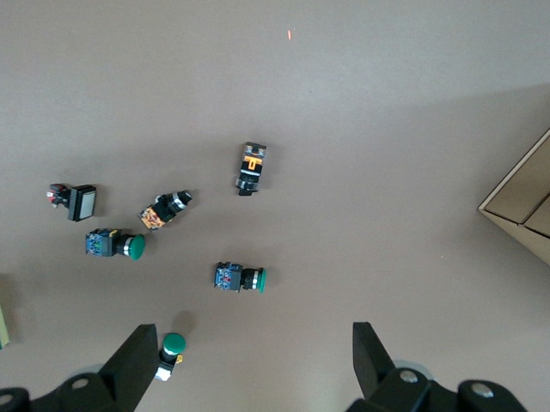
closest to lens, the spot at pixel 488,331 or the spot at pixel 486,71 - The spot at pixel 486,71.
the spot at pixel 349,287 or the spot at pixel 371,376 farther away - The spot at pixel 349,287.
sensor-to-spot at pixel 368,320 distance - 0.566 meters.
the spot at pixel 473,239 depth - 0.529 meters.
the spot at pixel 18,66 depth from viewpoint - 0.456 meters.
